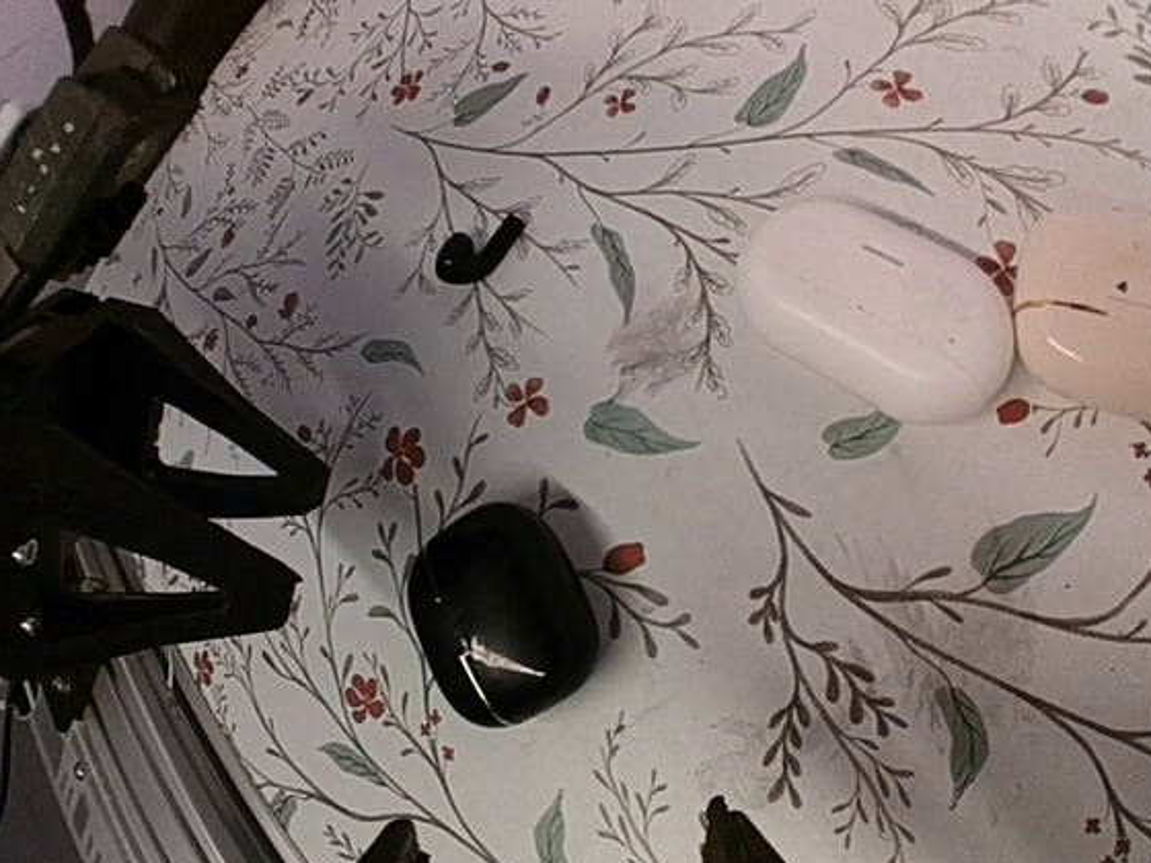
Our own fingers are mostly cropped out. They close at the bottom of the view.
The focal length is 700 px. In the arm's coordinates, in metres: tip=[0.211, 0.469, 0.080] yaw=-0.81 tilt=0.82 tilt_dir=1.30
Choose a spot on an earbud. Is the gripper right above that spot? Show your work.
Earbud: at (459, 266)
Going straight down, the gripper lands at: (710, 771)
Error right in the picture ≈ -0.065 m
Error up in the picture ≈ 0.146 m
Picture right, in the arm's axes = (cos(yaw), sin(yaw)) = (cos(-0.81), sin(-0.81)) = (0.689, -0.724)
Picture up, in the arm's axes = (-sin(yaw), cos(yaw)) = (0.724, 0.689)
Move = error right × picture right + error up × picture up = -0.065 × (0.689, -0.724) + 0.146 × (0.724, 0.689) = (0.061, 0.148) m
Goal = tip + move = (0.211, 0.469) + (0.061, 0.148) = (0.272, 0.617) m
Length of the move = √(0.061² + 0.148²) = 0.160 m
Lined up (within 0.02 m)? 0.160 ≥ 0.02, so no
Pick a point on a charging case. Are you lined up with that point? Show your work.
Charging case: at (851, 292)
Going straight down, the gripper lands at: (710, 771)
Error right in the picture ≈ 0.046 m
Error up in the picture ≈ 0.099 m
Picture right, in the arm's axes = (cos(yaw), sin(yaw)) = (cos(-0.81), sin(-0.81)) = (0.689, -0.724)
Picture up, in the arm's axes = (-sin(yaw), cos(yaw)) = (0.724, 0.689)
Move = error right × picture right + error up × picture up = 0.046 × (0.689, -0.724) + 0.099 × (0.724, 0.689) = (0.103, 0.035) m
Goal = tip + move = (0.211, 0.469) + (0.103, 0.035) = (0.314, 0.504) m
Length of the move = √(0.103² + 0.035²) = 0.109 m
Lined up (within 0.02 m)? 0.109 ≥ 0.02, so no
